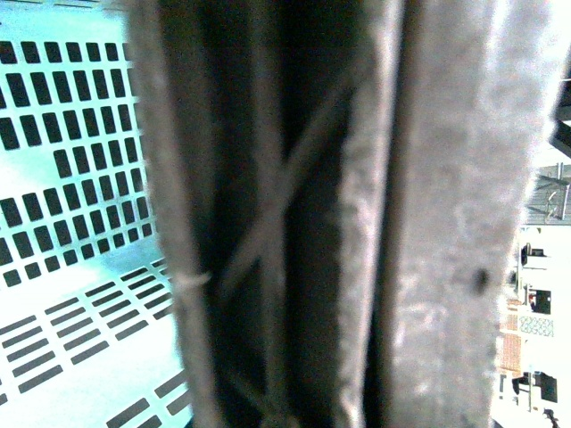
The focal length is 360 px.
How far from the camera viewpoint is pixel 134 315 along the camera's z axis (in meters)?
0.26

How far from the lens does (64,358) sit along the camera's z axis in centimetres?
22.5

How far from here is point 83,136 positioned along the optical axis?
25.2cm
